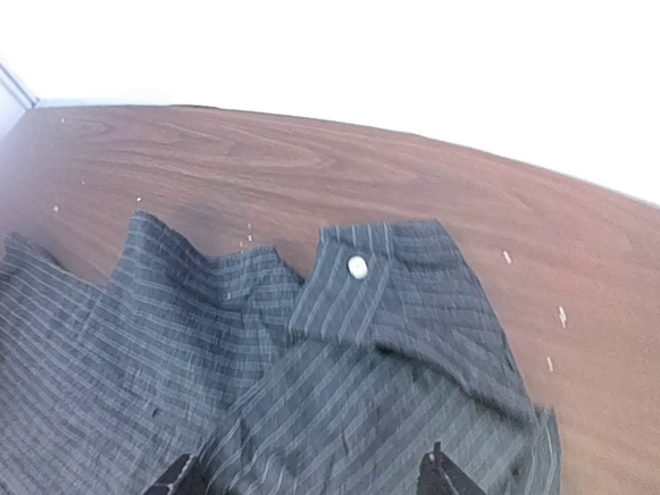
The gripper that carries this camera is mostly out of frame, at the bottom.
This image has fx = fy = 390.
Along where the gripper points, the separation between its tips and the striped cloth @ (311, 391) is 117 mm.
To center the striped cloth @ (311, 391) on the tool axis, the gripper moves 2 mm to the right and 72 mm down.
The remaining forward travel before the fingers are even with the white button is 163 mm.
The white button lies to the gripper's right.
